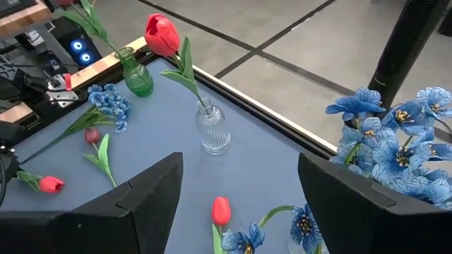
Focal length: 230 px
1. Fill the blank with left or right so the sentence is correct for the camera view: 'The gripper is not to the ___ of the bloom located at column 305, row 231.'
Right.
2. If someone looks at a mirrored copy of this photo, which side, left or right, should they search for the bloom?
Left.
